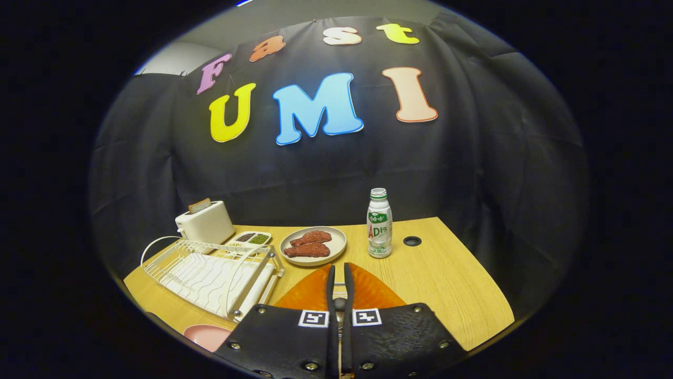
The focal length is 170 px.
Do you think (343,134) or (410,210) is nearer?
(343,134)

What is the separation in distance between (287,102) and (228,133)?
332 mm

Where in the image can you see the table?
(447,273)

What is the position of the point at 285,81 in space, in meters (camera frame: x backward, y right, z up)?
(-0.552, -0.240, 0.562)

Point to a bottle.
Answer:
[379, 223]

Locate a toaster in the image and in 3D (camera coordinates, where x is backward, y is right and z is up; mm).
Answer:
[205, 223], at (-473, -491, -113)

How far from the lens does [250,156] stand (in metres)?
0.65

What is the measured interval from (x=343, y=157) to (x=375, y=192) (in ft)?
0.94

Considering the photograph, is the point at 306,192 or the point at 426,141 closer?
the point at 426,141

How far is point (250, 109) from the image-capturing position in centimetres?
59.7

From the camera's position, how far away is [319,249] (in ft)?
1.53

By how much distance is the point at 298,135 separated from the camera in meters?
0.61

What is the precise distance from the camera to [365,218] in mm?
658

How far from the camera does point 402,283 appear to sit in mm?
305

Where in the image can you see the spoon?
(339, 305)

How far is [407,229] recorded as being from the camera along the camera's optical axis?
1.834ft

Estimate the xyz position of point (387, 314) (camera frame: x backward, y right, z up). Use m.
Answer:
(-0.062, 0.023, -0.066)

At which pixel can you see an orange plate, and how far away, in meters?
(315, 294), 0.090 meters

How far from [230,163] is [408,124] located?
2.548ft

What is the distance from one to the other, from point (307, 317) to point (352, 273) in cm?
6.4

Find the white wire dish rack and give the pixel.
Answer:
(210, 273)

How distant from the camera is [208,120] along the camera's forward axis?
2.029 feet
